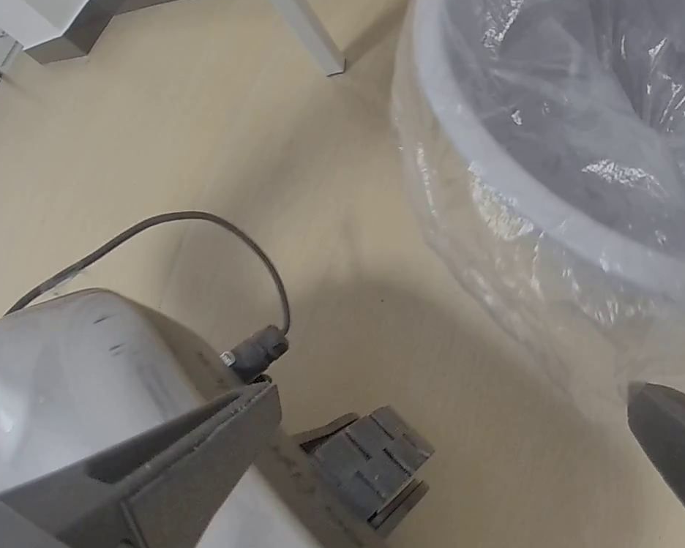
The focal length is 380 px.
| closest to lens, pixel (x=308, y=79) or pixel (x=470, y=133) | pixel (x=470, y=133) |
| estimated depth of pixel (x=243, y=134) (cm) | 50.2 |
| distance camera to pixel (x=669, y=66) (cm) | 13.9 |
| farther one between pixel (x=173, y=355) and pixel (x=260, y=506) | pixel (x=173, y=355) |
| camera-to-pixel (x=496, y=151) distance (cm) | 9.4 |
| pixel (x=470, y=133) ↔ pixel (x=496, y=151) distance (cm) | 1.0 |
| pixel (x=669, y=66) to pixel (x=260, y=506) straight line (cm) | 29.2 |
| dist pixel (x=243, y=134) to pixel (x=173, y=355) (cm) | 39.3 |
